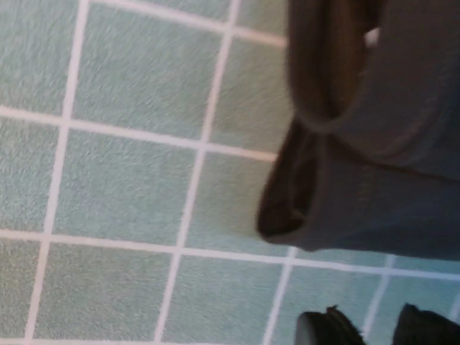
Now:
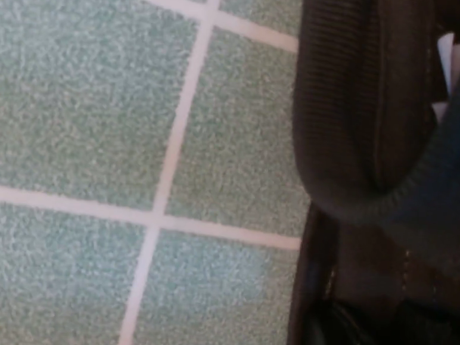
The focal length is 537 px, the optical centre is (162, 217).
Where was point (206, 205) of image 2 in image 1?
[230, 140]
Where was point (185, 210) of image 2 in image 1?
[220, 139]
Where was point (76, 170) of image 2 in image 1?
[158, 118]
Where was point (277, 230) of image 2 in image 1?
[275, 151]
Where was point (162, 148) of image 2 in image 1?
[205, 104]
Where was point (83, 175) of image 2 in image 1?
[162, 121]
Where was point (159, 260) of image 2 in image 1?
[203, 172]
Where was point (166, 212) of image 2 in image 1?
[209, 141]
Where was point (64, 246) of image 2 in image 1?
[151, 164]
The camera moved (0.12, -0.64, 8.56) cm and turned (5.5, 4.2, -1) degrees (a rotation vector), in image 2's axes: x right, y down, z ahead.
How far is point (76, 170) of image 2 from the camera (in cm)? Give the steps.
Same point in image 1: (158, 118)
Lens distortion: small
Corrected for the turn = (158, 118) rotated by (-5.5, -4.2, 1) degrees = (120, 170)
Disparity in x = 120 − 76 = 44 px
Pixels from centre = 120 − 162 = -42 px
Depth = (focal length × move right − pixels from centre × move ahead) ÷ disparity = (537 × 0.12 − (-42) × 8.56) ÷ 44 = (64.44 − (-359.52)) ÷ 44 = 423.96 ÷ 44 = 9.6 cm
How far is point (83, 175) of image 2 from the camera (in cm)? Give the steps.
Same point in image 1: (162, 121)
Lens distortion: small
Corrected for the turn = (162, 121) rotated by (-5.5, -4.2, 1) degrees = (124, 173)
Disparity in x = 124 − 83 = 41 px
Pixels from centre = 124 − 162 = -38 px
Depth = (focal length × move right − pixels from centre × move ahead) ÷ disparity = (537 × 0.12 − (-38) × 8.56) ÷ 41 = (64.44 − (-325.28)) ÷ 41 = 389.72 ÷ 41 = 9.5 cm
